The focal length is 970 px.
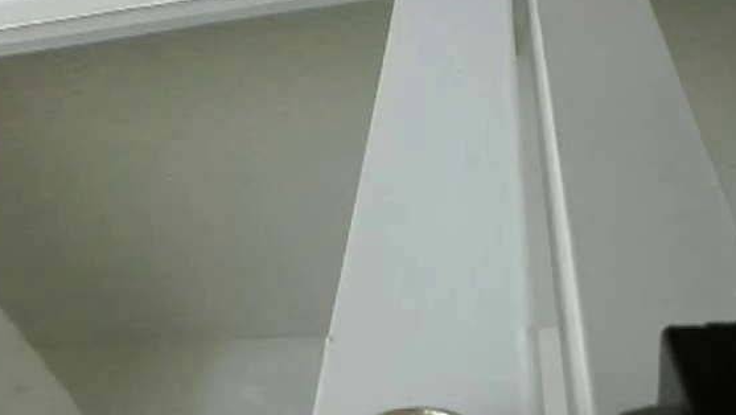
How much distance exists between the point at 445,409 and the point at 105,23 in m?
0.42

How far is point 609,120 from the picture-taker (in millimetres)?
312

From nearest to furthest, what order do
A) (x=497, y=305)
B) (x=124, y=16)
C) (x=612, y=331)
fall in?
(x=612, y=331)
(x=497, y=305)
(x=124, y=16)

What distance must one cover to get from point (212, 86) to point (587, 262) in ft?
1.44

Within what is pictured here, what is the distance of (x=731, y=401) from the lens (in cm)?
12.9

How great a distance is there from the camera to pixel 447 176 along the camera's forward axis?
0.31 metres

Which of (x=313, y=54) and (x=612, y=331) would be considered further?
(x=313, y=54)

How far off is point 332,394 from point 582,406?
59 mm

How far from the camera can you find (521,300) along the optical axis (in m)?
0.24

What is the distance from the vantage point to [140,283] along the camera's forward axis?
0.80m

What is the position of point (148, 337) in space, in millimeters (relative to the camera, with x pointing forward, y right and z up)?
(840, -178, -109)

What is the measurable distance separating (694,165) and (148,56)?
0.43 metres

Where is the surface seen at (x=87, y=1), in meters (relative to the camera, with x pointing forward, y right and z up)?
(0.573, -0.150, 0.112)

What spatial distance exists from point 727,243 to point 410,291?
0.09 m

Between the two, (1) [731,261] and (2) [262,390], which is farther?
(2) [262,390]

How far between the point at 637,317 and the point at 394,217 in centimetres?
9.0

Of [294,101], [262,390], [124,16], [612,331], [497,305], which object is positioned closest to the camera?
[612,331]

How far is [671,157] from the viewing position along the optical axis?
0.949 ft

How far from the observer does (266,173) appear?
2.274ft

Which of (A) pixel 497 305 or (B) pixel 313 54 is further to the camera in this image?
(B) pixel 313 54

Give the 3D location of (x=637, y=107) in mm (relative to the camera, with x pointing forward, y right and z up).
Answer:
(321, 91, 34)

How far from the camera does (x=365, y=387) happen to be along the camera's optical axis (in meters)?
0.23

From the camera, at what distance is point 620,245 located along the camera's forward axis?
0.821ft
